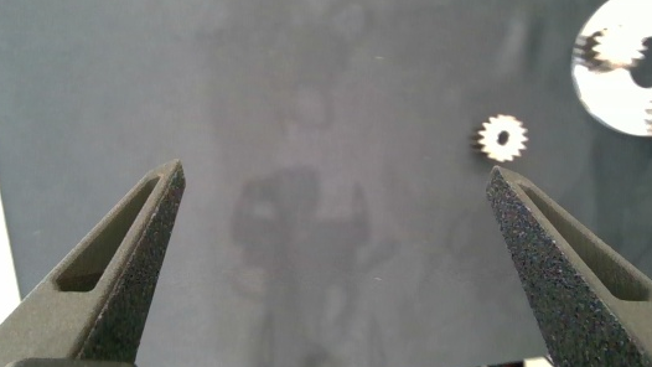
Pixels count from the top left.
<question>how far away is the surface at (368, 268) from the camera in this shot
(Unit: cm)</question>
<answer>40.5 centimeters.</answer>
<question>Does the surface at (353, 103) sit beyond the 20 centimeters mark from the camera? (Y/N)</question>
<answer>Y.</answer>
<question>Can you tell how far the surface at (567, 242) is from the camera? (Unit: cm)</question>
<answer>9.8 centimeters.</answer>
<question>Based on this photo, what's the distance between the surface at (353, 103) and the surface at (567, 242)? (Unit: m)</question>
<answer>0.310 meters.</answer>
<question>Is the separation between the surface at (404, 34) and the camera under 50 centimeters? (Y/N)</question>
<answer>Y.</answer>
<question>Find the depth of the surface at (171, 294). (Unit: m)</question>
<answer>0.390 meters.</answer>
